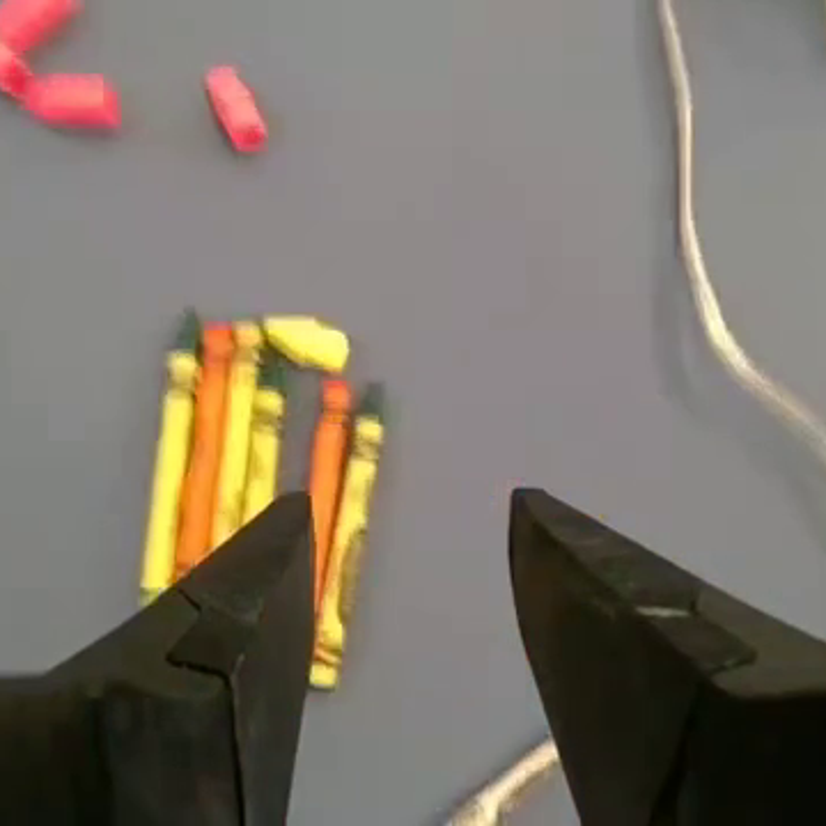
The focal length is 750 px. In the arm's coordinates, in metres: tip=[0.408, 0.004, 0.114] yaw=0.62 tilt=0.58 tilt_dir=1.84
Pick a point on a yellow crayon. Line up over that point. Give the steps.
Yellow crayon: pixel (345, 563)
Where the gripper would land: (287, 543)
Error right in the picture ≈ 0.017 m
Error up in the picture ≈ -0.006 m
Picture right, in the arm's axes = (cos(yaw), sin(yaw)) = (cos(0.62), sin(0.62)) = (0.814, 0.581)
Picture up, in the arm's axes = (-sin(yaw), cos(yaw)) = (-0.581, 0.814)
Move = error right × picture right + error up × picture up = 0.017 × (0.814, 0.581) + (-0.006) × (-0.581, 0.814) = (0.017, 0.005) m
Goal = tip + move = (0.408, 0.004) + (0.017, 0.005) = (0.425, 0.009) m
Length of the move = √(0.017² + 0.005²) = 0.018 m
Already lined up (within 0.02 m)? 0.018 < 0.02, so yes
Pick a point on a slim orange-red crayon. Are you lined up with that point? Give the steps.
Slim orange-red crayon: pixel (216, 347)
Where the gripper would land: (287, 543)
Error right in the picture ≈ -0.023 m
Error up in the picture ≈ 0.057 m
Picture right, in the arm's axes = (cos(yaw), sin(yaw)) = (cos(0.62), sin(0.62)) = (0.814, 0.581)
Picture up, in the arm's axes = (-sin(yaw), cos(yaw)) = (-0.581, 0.814)
Move = error right × picture right + error up × picture up = -0.023 × (0.814, 0.581) + 0.057 × (-0.581, 0.814) = (-0.052, 0.033) m
Goal = tip + move = (0.408, 0.004) + (-0.052, 0.033) = (0.356, 0.037) m
Length of the move = √((-0.052)² + 0.033²) = 0.062 m
Lined up (within 0.02 m)? 0.062 ≥ 0.02, so no
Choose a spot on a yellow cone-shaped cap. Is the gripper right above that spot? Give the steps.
Yellow cone-shaped cap: pixel (308, 340)
Where the gripper would land: (287, 543)
Error right in the picture ≈ 0.004 m
Error up in the picture ≈ 0.061 m
Picture right, in the arm's axes = (cos(yaw), sin(yaw)) = (cos(0.62), sin(0.62)) = (0.814, 0.581)
Picture up, in the arm's axes = (-sin(yaw), cos(yaw)) = (-0.581, 0.814)
Move = error right × picture right + error up × picture up = 0.004 × (0.814, 0.581) + 0.061 × (-0.581, 0.814) = (-0.032, 0.052) m
Goal = tip + move = (0.408, 0.004) + (-0.032, 0.052) = (0.376, 0.056) m
Length of the move = √((-0.032)² + 0.052²) = 0.061 m
Lined up (within 0.02 m)? 0.061 ≥ 0.02, so no
